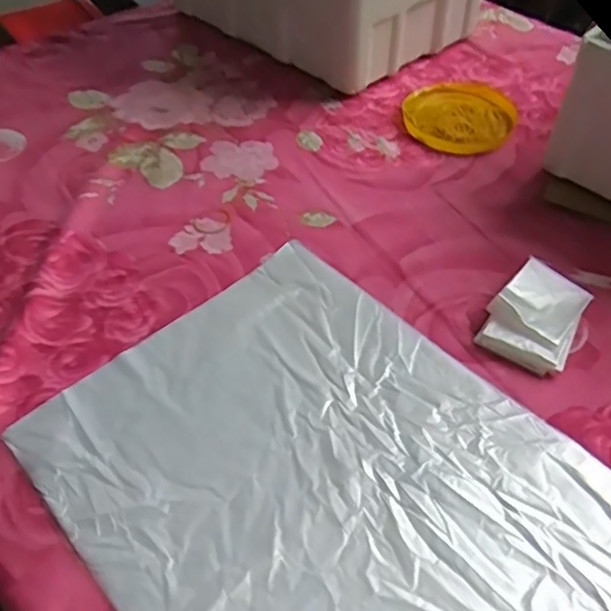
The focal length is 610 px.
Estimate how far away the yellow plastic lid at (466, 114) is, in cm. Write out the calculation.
Endpoints: (402, 118), (517, 118)
Physical size ≈ 14.2 cm
Apparent size = 517 − 402 = 115 px
Depth = focal length × physical size / apparent size = 610 × 14.2 / 115 = 75.3 cm
